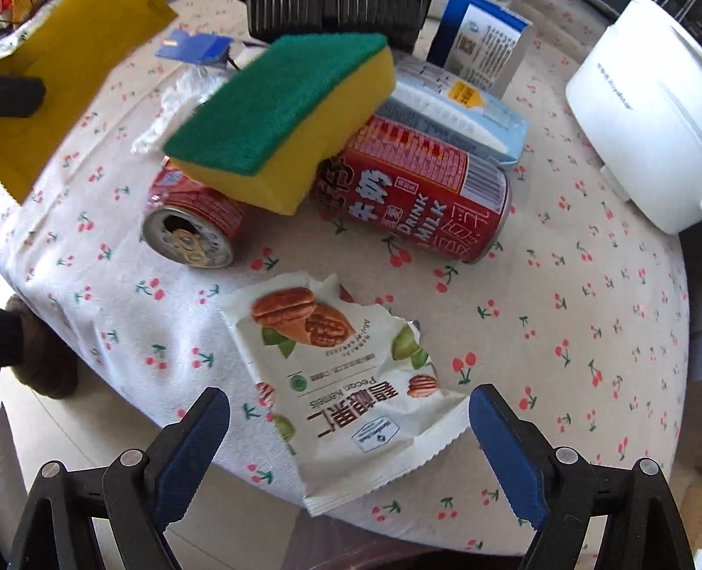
point (558,104) observed depth - 23 cm
point (367,93) range from camera - 9 cm
camera range to point (455,305) - 14 cm
dist point (526,447) to point (478,297) - 9 cm
point (367,93)–point (541,302) distance - 14 cm
